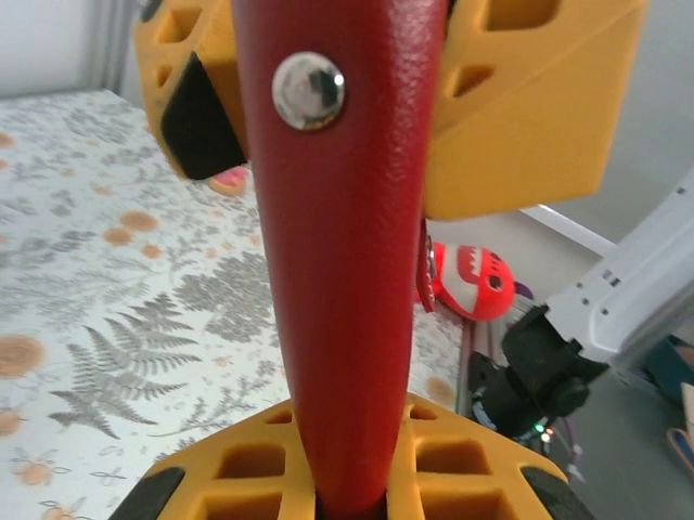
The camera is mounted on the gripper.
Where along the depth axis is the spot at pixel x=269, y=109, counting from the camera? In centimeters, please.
roughly 4.6 cm
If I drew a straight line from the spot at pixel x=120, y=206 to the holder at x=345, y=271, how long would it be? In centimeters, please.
roughly 53.3 cm
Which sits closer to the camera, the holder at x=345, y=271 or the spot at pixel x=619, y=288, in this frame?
the holder at x=345, y=271
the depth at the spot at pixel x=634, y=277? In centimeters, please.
roughly 35.3 cm
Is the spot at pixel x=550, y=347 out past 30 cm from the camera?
yes
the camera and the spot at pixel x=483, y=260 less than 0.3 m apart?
no
